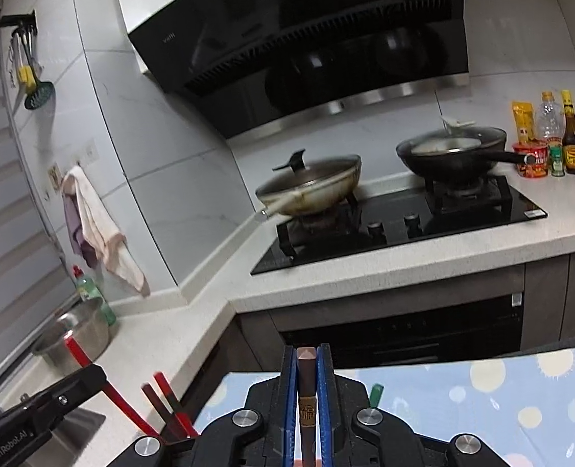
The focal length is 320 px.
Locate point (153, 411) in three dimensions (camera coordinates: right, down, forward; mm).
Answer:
(-232, 288, 436)

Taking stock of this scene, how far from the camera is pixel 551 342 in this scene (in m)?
0.548

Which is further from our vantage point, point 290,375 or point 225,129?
point 225,129

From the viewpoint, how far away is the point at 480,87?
86.9 centimetres

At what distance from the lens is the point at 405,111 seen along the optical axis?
3.242 feet

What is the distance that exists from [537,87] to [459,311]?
90.7cm

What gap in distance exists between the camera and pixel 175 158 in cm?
89.2

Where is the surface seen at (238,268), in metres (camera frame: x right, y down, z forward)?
(-0.141, 0.098, 0.905)

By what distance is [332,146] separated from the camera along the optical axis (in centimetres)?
111.3

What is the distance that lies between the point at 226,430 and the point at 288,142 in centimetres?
115.3

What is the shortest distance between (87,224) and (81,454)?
56.2 centimetres

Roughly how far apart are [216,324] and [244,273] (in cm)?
20.7

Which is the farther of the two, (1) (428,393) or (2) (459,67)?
(2) (459,67)

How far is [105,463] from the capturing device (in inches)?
13.09

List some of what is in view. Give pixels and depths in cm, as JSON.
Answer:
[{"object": "dark brown chopstick", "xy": [307, 425], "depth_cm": 10.4}]

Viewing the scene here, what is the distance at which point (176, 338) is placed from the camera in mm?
644

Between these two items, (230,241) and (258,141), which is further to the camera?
(258,141)

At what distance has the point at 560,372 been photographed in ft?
0.891
